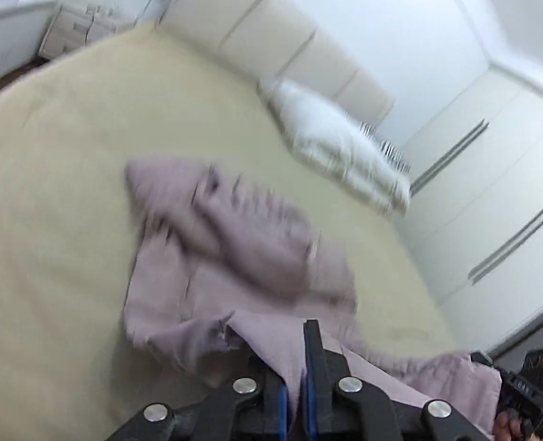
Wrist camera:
depth of the spot at pixel <318, 72>
181.3 centimeters
Is the spot at pixel <308, 176> more remote from the camera than the spot at pixel <154, 154>?
Yes
how far away is the spot at pixel <158, 321> from the camera in this shot
30.6 centimeters
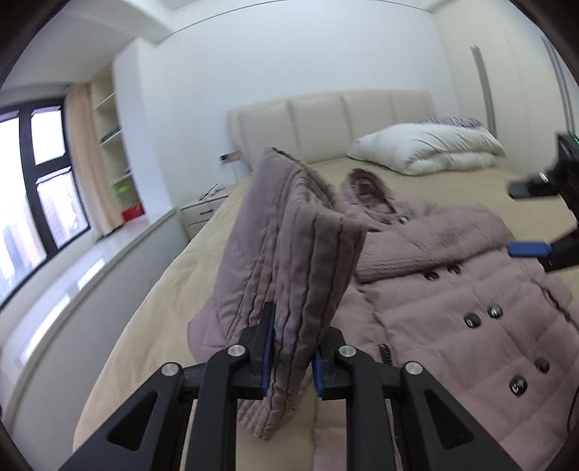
depth of the spot at pixel <203, 121>
175.6 centimeters
Is the spot at pixel <444, 144> more remote from the camera than the spot at pixel <422, 113>?
No
how far away is the spot at pixel <339, 236> from the camera in this shot
7.1 centimeters
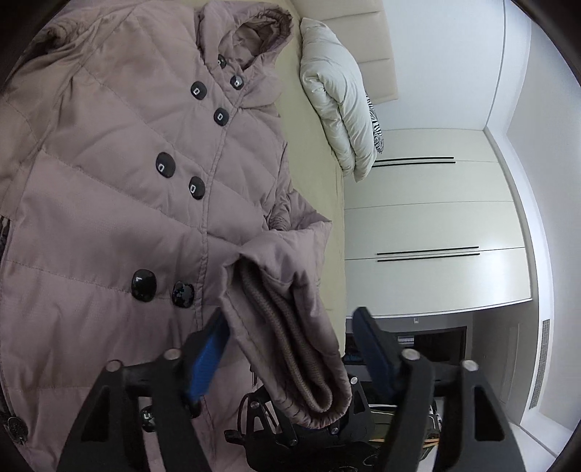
depth of the spot at pixel <438, 348>
276.9 centimeters
Is the spot at pixel <317, 196> more remote from the camera than the spot at pixel <127, 337>?
Yes
how far away is the spot at pixel <263, 302> from the camera in this shot
10.4 centimeters
